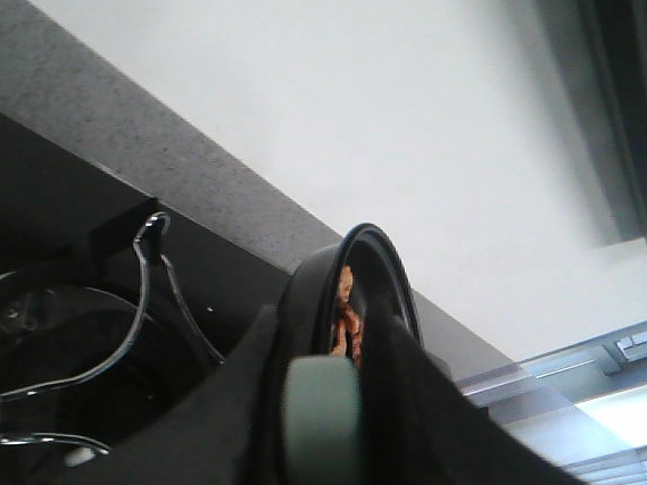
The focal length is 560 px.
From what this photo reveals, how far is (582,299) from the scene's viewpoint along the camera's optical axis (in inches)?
37.06

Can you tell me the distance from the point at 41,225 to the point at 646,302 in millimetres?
1010

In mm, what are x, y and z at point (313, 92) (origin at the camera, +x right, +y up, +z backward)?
(-9, 126, -464)

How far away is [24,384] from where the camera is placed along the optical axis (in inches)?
9.37

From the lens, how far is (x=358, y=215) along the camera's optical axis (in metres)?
0.634

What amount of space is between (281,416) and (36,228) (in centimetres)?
27.0

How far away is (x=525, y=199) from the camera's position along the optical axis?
65.1cm

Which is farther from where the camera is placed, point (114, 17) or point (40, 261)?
point (114, 17)

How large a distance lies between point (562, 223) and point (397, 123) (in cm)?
32.2

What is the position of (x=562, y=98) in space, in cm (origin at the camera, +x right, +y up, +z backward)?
(22.0, 13.3, -50.9)

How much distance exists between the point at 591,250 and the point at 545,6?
1.535 ft

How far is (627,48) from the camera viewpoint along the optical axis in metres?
0.385

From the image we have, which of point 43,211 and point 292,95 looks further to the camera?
point 292,95

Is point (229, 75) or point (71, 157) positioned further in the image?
point (229, 75)

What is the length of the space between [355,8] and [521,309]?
0.689 meters

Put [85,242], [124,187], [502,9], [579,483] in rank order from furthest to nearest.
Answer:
[502,9] → [124,187] → [85,242] → [579,483]

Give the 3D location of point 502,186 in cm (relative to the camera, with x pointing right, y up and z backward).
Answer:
(20.0, 6.3, -62.1)

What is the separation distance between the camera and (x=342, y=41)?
42.2 cm

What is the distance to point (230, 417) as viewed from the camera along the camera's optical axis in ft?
0.248

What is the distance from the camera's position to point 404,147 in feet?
1.770

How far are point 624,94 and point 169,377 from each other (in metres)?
0.390

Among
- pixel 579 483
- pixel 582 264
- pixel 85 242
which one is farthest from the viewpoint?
pixel 582 264

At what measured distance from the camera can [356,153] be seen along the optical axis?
1.775 ft
